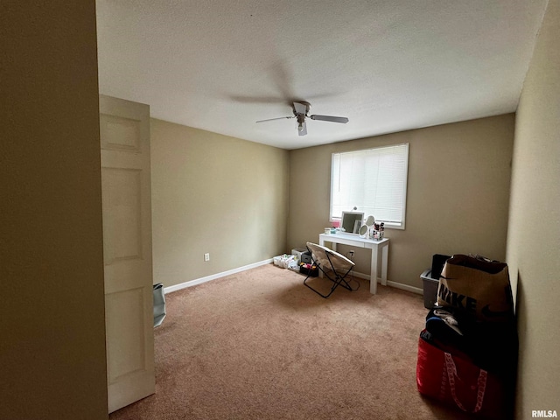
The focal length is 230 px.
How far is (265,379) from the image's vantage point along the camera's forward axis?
1685 millimetres

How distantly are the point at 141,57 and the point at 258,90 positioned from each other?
928 millimetres

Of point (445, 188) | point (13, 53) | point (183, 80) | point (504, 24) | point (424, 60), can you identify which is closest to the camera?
point (13, 53)

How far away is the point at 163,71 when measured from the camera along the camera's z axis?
5.88 ft

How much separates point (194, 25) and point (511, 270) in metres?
3.05

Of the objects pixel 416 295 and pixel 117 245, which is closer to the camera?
pixel 117 245

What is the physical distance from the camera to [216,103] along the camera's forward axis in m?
2.40

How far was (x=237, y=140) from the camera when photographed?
3859 millimetres

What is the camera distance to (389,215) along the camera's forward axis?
11.5ft

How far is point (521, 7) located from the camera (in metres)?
1.16

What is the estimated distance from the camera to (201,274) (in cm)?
352

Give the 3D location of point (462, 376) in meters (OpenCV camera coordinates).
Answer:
(1.14, 1.04, 1.41)

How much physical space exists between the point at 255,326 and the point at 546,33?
115 inches

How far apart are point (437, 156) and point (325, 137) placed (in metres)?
1.62

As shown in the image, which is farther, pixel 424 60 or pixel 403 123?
pixel 403 123

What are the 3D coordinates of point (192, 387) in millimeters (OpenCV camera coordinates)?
(-624, 1269, 1616)

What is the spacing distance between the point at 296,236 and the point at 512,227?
3241mm

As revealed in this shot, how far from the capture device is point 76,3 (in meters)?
0.68

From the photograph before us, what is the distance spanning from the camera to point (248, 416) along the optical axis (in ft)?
4.62

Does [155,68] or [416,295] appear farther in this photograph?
[416,295]

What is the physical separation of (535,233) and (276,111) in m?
2.36

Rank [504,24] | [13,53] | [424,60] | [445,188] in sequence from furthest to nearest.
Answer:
[445,188]
[424,60]
[504,24]
[13,53]

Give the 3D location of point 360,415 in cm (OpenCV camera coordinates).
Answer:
(50, 129, 142)
